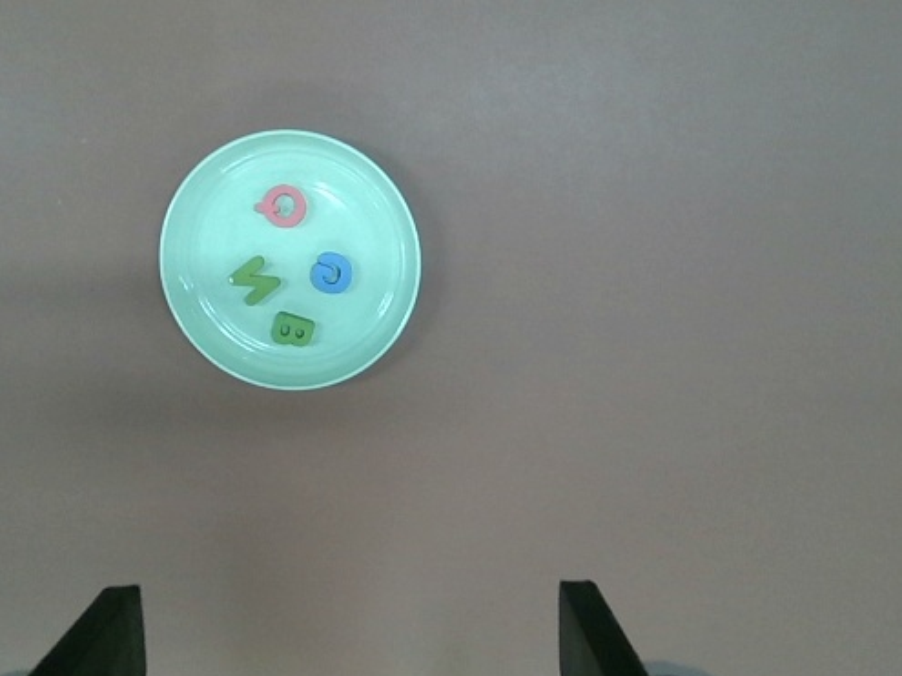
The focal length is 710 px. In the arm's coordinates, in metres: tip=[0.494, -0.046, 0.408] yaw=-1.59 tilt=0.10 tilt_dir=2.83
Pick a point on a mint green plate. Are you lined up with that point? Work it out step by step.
Mint green plate: pixel (290, 254)
Going straight down, the gripper lands at: (393, 306)
Error right in the picture ≈ -0.082 m
Error up in the picture ≈ 0.040 m
Picture right, in the arm's axes = (cos(yaw), sin(yaw)) = (cos(-1.59), sin(-1.59)) = (-0.019, -1.000)
Picture up, in the arm's axes = (-sin(yaw), cos(yaw)) = (1.000, -0.019)
Move = error right × picture right + error up × picture up = -0.082 × (-0.019, -1.000) + 0.040 × (1.000, -0.019) = (0.042, 0.081) m
New position = tip + move = (0.494, -0.046) + (0.042, 0.081) = (0.536, 0.035) m
Distance to move = √(0.042² + 0.081²) = 0.091 m
Lined up (within 0.02 m)? 0.091 ≥ 0.02, so no
